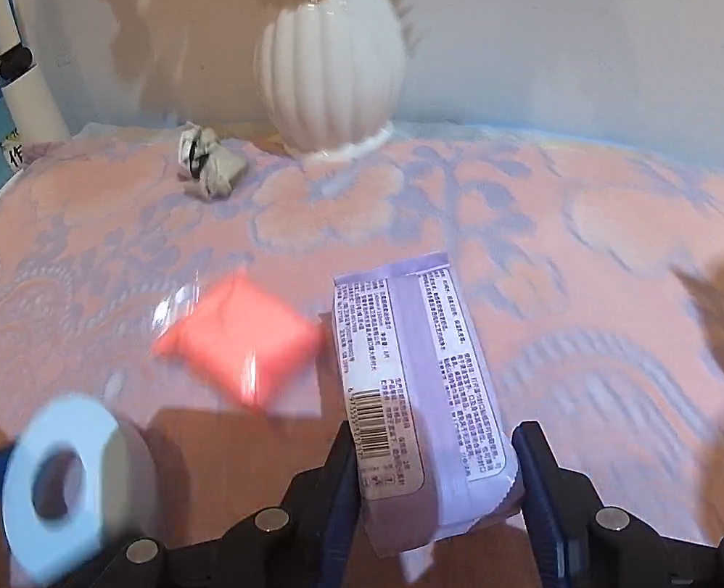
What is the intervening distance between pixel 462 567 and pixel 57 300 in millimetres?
246

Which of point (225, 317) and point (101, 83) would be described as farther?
point (101, 83)

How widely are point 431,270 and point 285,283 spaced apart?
0.266ft

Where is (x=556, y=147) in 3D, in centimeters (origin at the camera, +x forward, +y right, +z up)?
(24.2, 11.4, 9.1)

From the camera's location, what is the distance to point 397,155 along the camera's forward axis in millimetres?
253

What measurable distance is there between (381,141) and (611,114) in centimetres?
16.0

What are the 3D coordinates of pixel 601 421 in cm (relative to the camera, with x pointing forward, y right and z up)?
(13.4, 8.2, -4.4)

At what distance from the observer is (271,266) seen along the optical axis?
0.207 metres

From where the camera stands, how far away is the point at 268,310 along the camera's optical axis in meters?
0.162

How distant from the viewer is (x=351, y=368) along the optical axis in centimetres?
11.6

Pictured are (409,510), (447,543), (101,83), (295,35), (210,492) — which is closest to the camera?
(409,510)

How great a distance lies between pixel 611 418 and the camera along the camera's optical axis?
0.134m

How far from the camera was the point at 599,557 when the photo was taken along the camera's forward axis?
60 mm

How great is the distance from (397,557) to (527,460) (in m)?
0.055

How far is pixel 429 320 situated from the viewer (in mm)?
123

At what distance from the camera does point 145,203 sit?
0.263 metres

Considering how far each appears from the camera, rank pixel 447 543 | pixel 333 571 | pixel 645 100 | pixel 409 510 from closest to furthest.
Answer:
pixel 333 571, pixel 409 510, pixel 447 543, pixel 645 100

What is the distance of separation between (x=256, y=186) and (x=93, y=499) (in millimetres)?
191

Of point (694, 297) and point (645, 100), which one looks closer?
point (694, 297)

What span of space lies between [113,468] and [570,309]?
0.177 meters

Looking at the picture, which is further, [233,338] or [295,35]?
[295,35]

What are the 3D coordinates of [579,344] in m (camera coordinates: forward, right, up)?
(0.155, 0.083, -0.019)

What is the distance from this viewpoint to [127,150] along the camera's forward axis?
311mm
